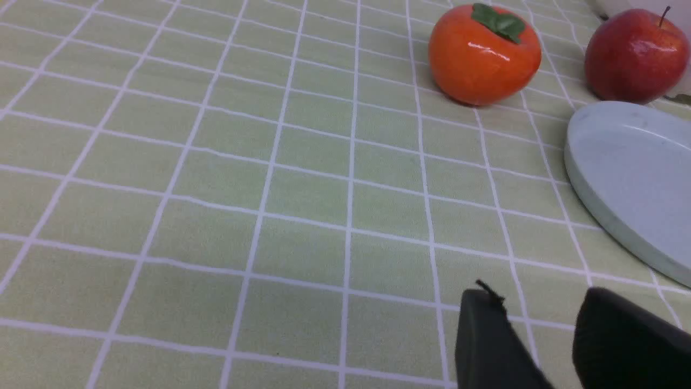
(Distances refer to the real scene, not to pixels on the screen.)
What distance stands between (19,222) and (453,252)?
0.697ft

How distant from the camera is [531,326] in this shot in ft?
0.828

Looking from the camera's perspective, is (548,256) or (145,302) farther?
(548,256)

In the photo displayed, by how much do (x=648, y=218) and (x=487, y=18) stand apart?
6.57 inches

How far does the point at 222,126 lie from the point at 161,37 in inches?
3.97

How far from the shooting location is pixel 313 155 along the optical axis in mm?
300

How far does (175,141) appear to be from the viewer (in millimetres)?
275

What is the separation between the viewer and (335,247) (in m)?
0.254

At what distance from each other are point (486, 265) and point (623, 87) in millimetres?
233

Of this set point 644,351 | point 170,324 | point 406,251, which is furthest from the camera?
point 406,251

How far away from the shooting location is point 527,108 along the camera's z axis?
402 mm

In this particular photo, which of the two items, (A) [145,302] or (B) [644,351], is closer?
(B) [644,351]

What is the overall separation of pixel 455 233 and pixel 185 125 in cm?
17.0

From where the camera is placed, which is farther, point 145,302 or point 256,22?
point 256,22

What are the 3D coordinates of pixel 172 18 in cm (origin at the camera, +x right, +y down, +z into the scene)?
(-13.1, -13.5, 36.3)

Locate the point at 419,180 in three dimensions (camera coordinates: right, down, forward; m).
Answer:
(0.045, -0.013, 0.313)

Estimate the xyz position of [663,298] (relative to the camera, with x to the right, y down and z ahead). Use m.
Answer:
(0.179, 0.056, 0.279)

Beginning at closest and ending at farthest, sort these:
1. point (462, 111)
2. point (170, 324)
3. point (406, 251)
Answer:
point (170, 324)
point (406, 251)
point (462, 111)

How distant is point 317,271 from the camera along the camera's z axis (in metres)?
0.239

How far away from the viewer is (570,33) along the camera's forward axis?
1.735 ft

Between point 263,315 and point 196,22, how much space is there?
0.825 feet

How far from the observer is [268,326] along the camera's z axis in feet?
0.693

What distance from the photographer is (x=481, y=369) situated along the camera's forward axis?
0.280 feet
